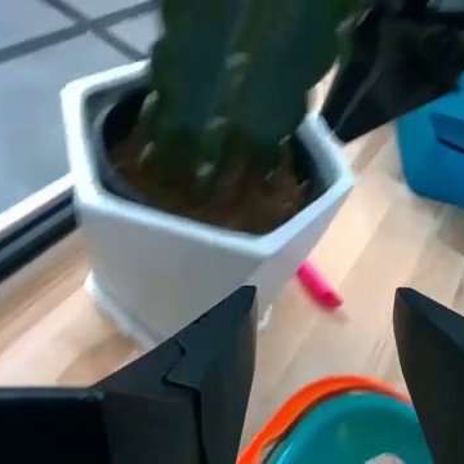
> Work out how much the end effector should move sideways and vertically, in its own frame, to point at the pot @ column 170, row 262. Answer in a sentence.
It's 6.7 cm left and 2.0 cm down in the gripper's frame.
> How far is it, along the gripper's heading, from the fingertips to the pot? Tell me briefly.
Something like 7.6 cm.
